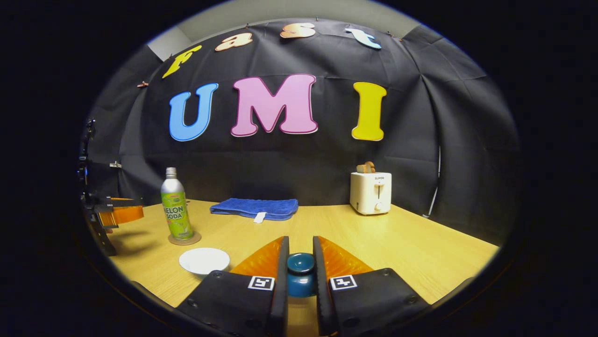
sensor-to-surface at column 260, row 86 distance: 0.582 m
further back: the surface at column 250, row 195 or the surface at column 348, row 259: The surface at column 250, row 195
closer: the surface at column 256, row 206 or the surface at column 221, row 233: The surface at column 221, row 233
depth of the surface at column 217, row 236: 0.349 m
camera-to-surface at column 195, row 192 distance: 0.720 m
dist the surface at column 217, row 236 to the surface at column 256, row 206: 0.296 m
